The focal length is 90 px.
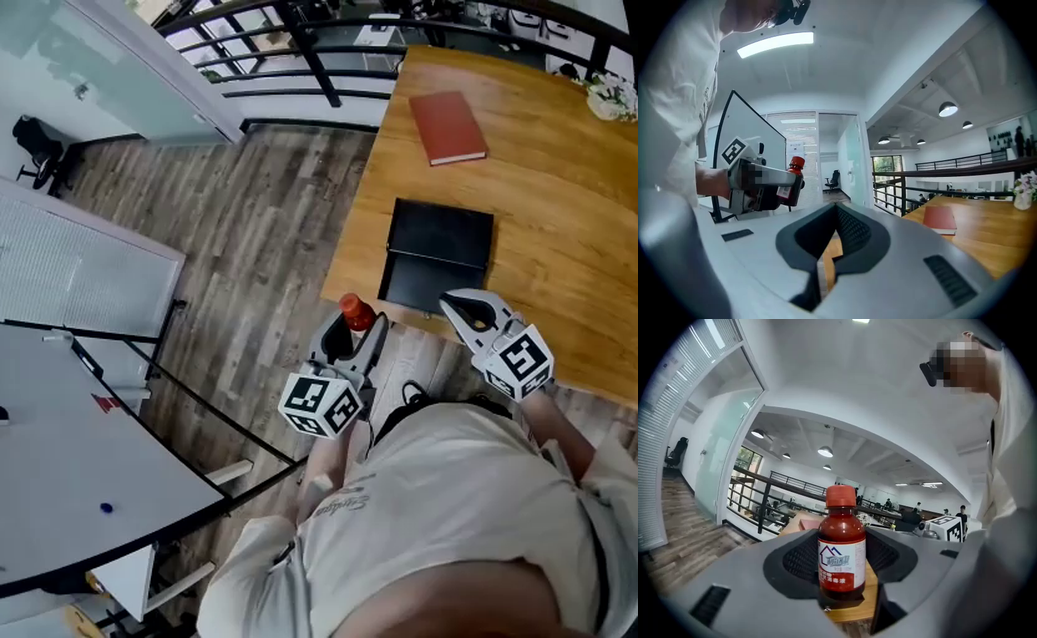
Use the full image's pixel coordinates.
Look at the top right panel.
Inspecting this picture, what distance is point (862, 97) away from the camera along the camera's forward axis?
2178mm

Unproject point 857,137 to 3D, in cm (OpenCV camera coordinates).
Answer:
(43.9, -48.0, 217.1)

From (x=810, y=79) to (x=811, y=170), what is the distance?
2324 mm

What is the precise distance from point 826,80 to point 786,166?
2366 mm

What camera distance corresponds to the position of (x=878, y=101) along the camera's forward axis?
160.1 cm

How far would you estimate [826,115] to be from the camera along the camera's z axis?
209.6cm

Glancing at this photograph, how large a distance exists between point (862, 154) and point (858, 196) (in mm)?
1048

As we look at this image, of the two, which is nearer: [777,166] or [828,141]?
[777,166]

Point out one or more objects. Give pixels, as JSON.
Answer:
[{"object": "red book", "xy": [940, 219]}]

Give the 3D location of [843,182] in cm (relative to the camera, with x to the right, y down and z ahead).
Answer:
(22.9, 114.2, 428.9)

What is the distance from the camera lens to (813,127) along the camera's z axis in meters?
1.84

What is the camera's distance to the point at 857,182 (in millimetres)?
2284

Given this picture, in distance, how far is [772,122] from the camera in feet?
5.58

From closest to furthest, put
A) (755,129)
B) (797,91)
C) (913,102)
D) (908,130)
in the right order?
1. (755,129)
2. (797,91)
3. (913,102)
4. (908,130)

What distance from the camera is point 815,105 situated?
1.93m

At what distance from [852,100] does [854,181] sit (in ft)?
6.74

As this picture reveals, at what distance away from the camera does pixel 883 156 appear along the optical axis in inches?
246.44

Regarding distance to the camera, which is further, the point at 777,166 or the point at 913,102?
the point at 913,102
